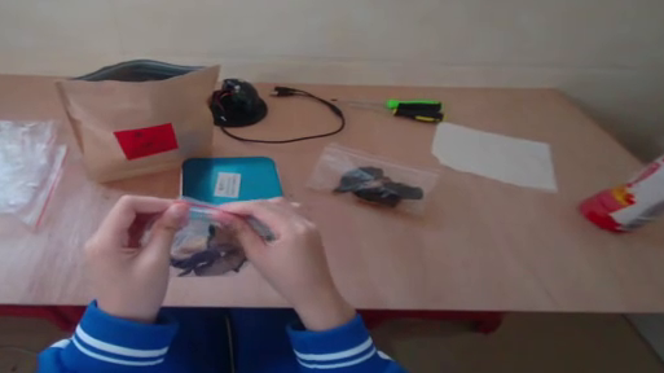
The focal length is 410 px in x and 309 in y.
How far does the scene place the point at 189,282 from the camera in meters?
0.45

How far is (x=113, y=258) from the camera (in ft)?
0.84

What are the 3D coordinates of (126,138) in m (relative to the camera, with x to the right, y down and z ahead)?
(-0.232, -0.070, 0.429)

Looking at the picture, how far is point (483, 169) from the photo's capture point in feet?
2.27

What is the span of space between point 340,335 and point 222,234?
12.8cm

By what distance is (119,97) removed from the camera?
1.206 feet

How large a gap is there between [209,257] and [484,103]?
65.6 cm

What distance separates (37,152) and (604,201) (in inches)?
29.51

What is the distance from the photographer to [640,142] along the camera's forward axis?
1.07 metres

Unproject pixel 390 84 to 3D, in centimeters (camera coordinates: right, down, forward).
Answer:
(10.7, -25.9, 81.0)

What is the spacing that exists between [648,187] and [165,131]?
1.839 ft

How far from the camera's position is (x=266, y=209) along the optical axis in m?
0.33

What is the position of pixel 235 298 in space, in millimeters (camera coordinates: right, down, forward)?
(-109, 164, 469)

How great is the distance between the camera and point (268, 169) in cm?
57.0

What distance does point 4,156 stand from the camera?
1.543 ft

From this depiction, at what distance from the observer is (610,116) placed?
972 millimetres

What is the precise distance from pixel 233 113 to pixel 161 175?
0.669 ft

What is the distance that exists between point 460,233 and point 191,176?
14.14 inches
